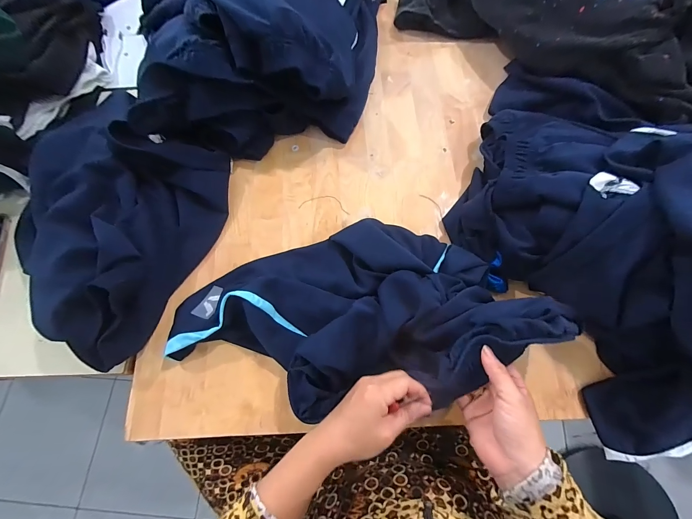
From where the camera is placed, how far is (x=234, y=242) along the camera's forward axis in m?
0.488

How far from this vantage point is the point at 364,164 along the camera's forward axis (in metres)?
0.523

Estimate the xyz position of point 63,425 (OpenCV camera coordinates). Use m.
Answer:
(-1.187, 0.697, 1.279)

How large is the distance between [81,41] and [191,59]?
372 mm

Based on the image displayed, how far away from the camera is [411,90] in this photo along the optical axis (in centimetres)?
57.0

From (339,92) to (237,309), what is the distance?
0.347 m

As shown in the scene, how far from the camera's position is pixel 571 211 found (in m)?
0.346

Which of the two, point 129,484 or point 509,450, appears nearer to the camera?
point 509,450

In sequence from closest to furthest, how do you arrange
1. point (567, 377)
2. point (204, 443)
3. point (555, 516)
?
point (555, 516) < point (567, 377) < point (204, 443)

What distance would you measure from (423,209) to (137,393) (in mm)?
493

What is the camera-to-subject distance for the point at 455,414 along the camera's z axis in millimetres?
382

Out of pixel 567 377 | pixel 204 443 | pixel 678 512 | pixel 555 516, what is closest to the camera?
pixel 555 516

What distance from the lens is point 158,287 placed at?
0.438m

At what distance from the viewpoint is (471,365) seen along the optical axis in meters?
0.337

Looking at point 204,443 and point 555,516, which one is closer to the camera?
point 555,516

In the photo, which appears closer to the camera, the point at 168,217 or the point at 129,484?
the point at 168,217

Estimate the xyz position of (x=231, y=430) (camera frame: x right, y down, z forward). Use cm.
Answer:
(-15.1, 22.5, 40.1)

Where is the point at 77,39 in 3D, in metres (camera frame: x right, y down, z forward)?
(-0.525, -0.430, 0.594)

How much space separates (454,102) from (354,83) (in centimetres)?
18.6

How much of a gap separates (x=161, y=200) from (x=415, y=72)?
0.508 meters

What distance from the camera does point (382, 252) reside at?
0.425 m

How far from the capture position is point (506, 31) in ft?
1.714

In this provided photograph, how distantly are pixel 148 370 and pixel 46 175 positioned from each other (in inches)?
12.77
